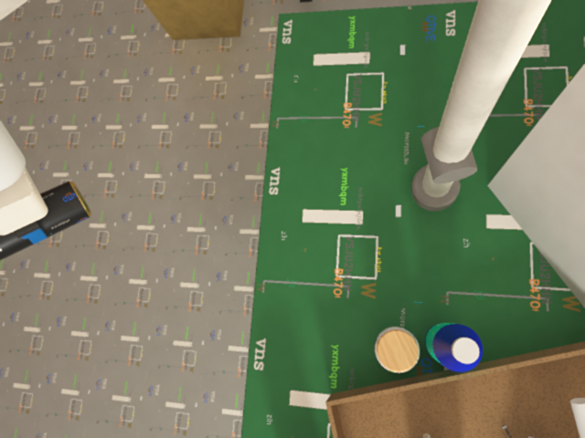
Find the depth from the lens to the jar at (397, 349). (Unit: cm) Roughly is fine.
65 cm
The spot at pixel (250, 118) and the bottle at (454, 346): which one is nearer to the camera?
the bottle at (454, 346)
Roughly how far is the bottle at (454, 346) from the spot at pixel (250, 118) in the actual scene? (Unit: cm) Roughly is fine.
138 cm
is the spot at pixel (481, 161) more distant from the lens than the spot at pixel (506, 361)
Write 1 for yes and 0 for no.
1
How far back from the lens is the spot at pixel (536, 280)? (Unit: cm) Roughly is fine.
72 cm
